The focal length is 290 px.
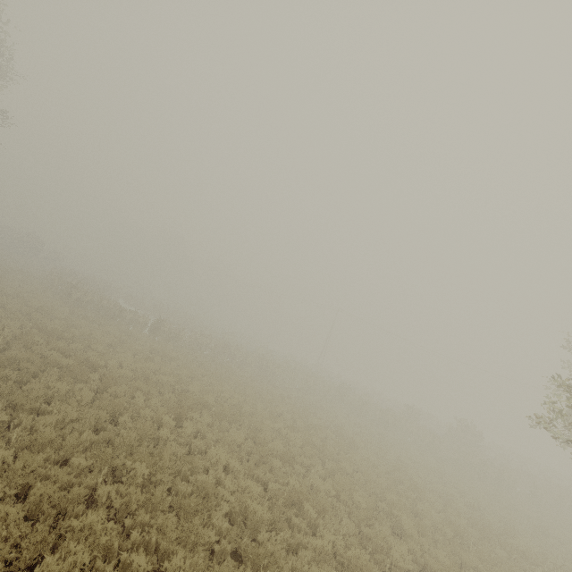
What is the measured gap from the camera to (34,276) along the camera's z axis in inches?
1069

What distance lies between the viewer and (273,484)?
347 inches

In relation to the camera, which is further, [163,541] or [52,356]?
[52,356]

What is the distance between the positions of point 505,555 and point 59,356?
19222 millimetres

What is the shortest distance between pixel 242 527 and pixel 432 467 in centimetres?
1570

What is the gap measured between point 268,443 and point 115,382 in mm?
7056

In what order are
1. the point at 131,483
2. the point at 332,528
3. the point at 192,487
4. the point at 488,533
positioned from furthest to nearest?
the point at 488,533
the point at 332,528
the point at 192,487
the point at 131,483

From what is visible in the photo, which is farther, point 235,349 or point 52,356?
point 235,349

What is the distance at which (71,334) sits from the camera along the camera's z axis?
1455 centimetres

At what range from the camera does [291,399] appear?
20.0 m

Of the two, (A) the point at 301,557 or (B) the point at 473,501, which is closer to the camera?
(A) the point at 301,557

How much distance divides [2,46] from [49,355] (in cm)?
2296

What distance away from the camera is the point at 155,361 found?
664 inches

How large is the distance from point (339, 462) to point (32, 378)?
12.7 meters

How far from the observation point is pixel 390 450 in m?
19.3

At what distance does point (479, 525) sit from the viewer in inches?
486

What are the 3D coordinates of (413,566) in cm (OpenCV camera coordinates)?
(353, 776, 792)

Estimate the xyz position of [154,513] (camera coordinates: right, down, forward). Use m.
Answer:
(-2.81, 4.85, 6.09)

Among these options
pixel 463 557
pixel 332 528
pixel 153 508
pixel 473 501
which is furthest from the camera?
pixel 473 501

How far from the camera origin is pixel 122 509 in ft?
19.7

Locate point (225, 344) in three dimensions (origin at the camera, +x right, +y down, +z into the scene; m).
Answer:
(-5.66, 5.49, 26.83)
